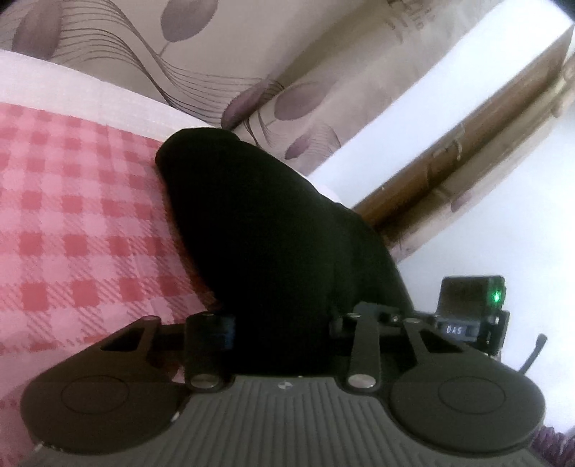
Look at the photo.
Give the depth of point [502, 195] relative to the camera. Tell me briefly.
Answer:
Depth: 117.0 cm.
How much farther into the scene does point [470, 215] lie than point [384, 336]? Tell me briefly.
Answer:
121.3 cm behind.
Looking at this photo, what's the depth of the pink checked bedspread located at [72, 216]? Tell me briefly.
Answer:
I'd say 10.2 cm.
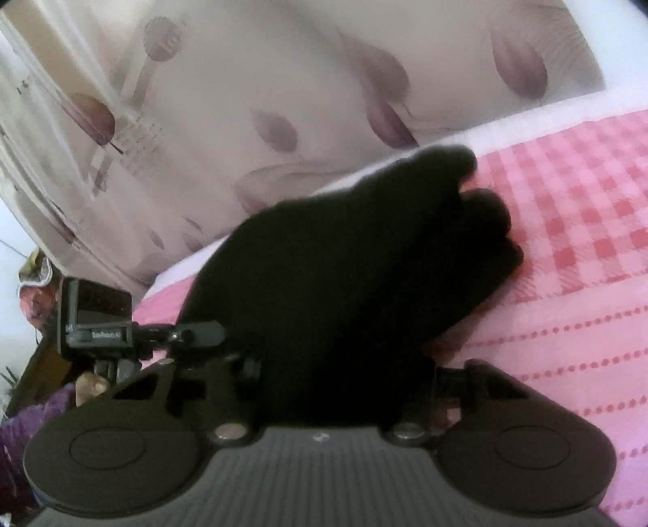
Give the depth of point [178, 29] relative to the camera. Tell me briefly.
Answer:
Depth: 27.1 cm.
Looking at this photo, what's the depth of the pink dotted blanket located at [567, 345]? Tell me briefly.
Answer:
I'd say 9.7 cm.
